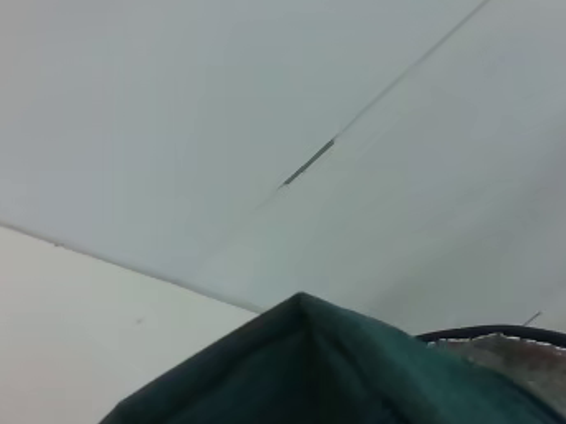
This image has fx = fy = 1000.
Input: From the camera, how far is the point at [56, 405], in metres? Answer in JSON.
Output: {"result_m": 0.449}
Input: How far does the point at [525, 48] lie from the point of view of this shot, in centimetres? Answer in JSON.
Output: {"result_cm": 70.4}
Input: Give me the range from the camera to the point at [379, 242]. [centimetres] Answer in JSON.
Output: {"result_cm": 82.6}
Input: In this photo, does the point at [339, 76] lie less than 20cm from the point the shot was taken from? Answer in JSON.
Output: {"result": false}
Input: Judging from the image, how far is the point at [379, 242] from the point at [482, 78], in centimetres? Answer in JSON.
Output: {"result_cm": 18.1}
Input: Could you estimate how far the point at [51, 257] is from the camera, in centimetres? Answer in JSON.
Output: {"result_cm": 55.8}
